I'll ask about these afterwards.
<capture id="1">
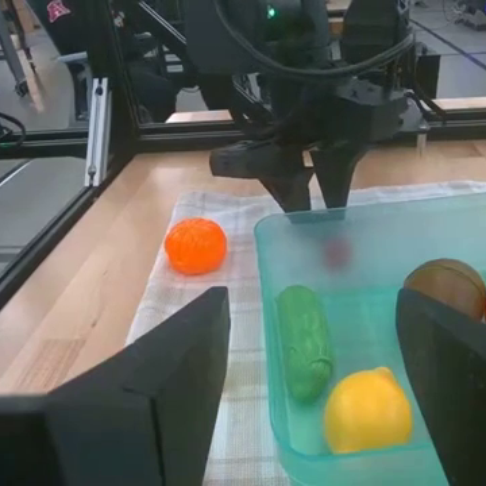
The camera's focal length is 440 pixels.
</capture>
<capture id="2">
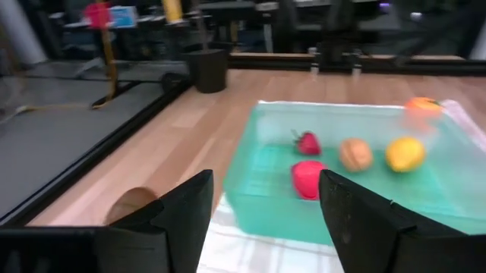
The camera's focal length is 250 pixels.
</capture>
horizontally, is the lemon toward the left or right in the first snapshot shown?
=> Right.
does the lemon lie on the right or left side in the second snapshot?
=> Right.
